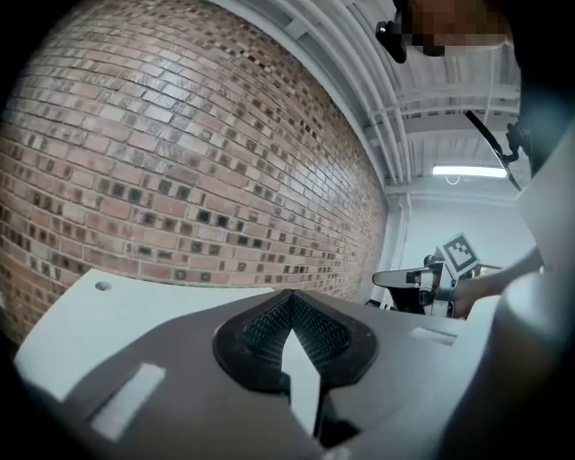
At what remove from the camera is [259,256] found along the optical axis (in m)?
0.65

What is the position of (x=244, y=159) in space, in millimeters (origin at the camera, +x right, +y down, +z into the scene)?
(-192, -299, 542)

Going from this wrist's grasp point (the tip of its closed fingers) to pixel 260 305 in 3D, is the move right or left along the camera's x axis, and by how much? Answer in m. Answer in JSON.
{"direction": "left", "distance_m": 0.027}

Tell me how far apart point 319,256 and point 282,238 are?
15.81 inches

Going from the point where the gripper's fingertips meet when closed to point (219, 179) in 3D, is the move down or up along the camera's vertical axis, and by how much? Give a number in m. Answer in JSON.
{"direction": "up", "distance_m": 0.245}

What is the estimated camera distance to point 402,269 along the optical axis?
2.24 metres

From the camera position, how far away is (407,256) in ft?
7.33

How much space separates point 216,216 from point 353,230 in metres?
1.33

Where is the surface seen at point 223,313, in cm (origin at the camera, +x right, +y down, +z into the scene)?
(-4.0, 5.2, 7.0)

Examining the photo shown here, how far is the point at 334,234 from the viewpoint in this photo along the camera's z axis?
111.5 centimetres

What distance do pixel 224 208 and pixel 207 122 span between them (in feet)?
1.19

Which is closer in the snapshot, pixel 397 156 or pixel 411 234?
pixel 397 156

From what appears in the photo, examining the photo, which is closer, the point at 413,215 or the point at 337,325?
the point at 337,325

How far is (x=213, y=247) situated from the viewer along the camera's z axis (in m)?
0.50

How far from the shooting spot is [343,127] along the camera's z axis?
1.09 meters

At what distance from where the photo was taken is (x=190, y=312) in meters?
0.32

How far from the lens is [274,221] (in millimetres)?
691

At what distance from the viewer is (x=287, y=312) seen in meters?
0.10

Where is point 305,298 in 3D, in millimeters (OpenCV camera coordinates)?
(13, 52, 92)

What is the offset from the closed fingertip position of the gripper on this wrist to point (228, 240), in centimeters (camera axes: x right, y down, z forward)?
(-26.1, 0.0, 43.3)

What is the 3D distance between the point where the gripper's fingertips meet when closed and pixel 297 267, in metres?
0.77

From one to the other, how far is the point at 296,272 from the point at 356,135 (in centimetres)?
160.5

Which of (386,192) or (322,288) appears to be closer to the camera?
(322,288)

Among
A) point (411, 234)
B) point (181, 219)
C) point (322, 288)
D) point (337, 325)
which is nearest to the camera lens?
point (337, 325)

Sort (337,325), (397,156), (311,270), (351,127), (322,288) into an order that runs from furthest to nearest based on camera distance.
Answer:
(397,156) → (351,127) → (322,288) → (311,270) → (337,325)

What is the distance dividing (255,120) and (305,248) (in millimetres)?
782

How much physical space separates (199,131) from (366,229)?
6.329 feet
